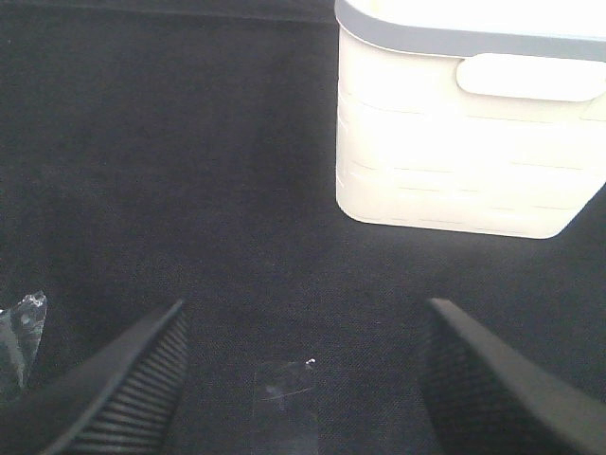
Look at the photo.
nearest pick (point (287, 272), the white bin near (463, 142)) ... the white bin near (463, 142)
point (257, 328) distance from lens ... 14.7 inches
nearer to lens (point (580, 353) / point (567, 97)) ... point (567, 97)
distance from camera to point (62, 400) ... 2.9 inches
shallower of point (319, 148) and point (309, 14) ... point (319, 148)
